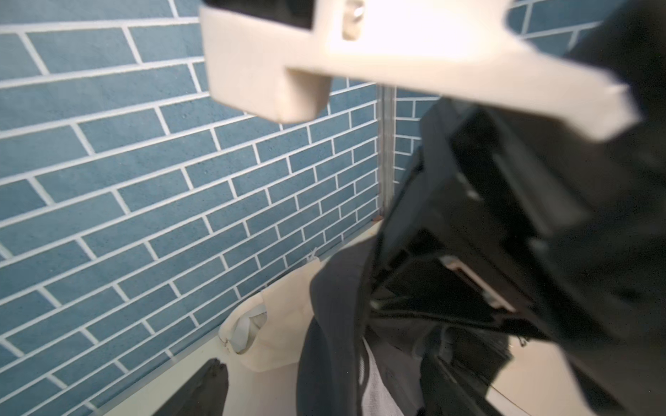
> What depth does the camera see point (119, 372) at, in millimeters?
Maybe 361 mm.
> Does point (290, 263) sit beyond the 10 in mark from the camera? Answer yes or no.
Yes.
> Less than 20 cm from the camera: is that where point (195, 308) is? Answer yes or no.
No.
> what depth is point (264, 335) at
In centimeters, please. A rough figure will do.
It's 32 cm away.
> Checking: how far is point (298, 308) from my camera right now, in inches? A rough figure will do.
Looks like 14 in.
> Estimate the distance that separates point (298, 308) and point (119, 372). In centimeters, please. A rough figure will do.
Estimated: 32 cm.
